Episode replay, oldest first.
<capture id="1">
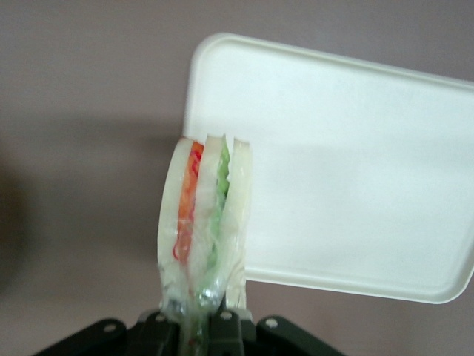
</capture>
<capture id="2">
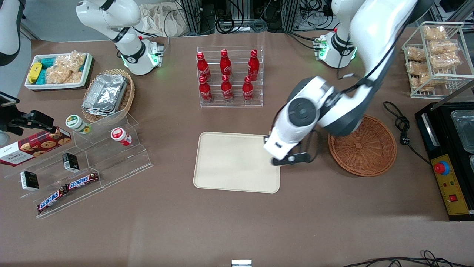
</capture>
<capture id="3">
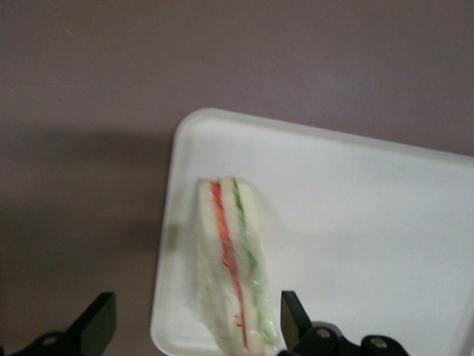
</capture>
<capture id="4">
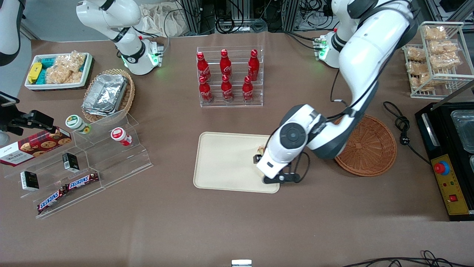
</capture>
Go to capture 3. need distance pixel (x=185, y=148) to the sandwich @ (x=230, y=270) I get 12.0 cm.
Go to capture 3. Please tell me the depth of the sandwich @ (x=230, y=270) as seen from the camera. 24.2 cm or so.
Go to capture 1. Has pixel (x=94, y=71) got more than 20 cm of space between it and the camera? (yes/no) Yes.
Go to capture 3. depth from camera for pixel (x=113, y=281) Looks like 29.8 cm.
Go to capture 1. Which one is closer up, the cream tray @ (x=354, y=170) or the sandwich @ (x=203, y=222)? The sandwich is closest.
